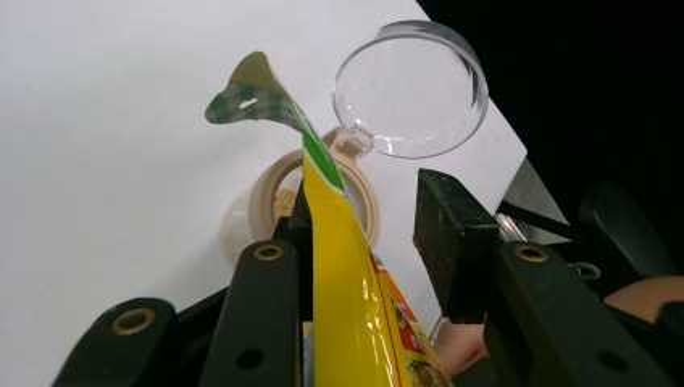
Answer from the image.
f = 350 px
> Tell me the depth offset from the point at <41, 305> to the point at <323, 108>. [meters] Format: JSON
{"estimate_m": 0.134}
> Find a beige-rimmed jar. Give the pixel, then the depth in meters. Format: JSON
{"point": [276, 200], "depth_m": 0.204}
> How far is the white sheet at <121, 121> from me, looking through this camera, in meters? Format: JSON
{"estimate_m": 0.245}
